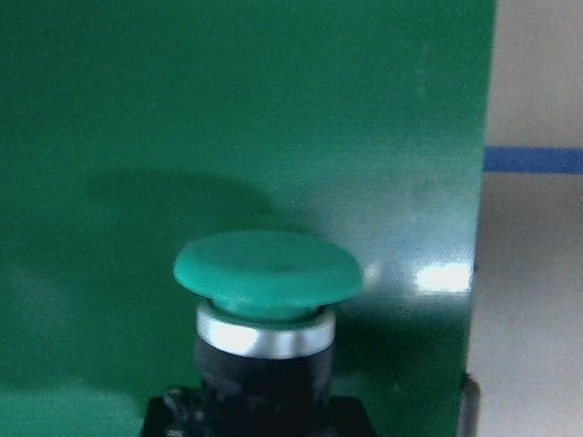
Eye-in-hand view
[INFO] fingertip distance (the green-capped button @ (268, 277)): 4.9 centimetres
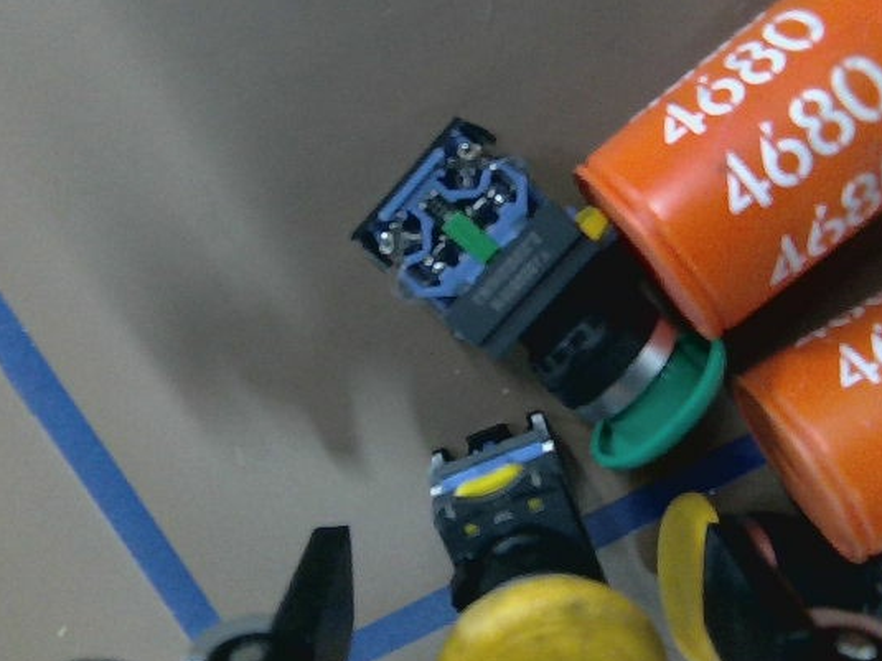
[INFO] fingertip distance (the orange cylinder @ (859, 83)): 11.0 centimetres
